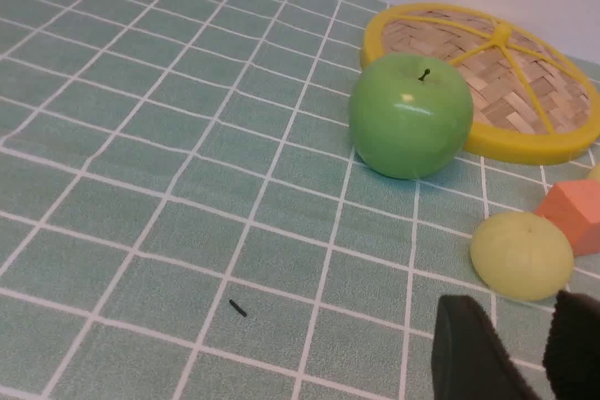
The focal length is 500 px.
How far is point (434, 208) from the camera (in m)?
0.325
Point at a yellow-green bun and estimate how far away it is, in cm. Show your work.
Location: (520, 246)
Endpoints: (521, 212), (521, 299)
Span in the image = 299 - 212 = 87 px
Real span ≈ 4.8 cm
Distance = focal length · real span / span in the image = 500 · 4.8 / 87 = 27.6 cm
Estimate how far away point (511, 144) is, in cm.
36.8
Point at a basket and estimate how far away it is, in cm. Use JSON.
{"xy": [539, 110], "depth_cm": 39.2}
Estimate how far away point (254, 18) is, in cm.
44.4
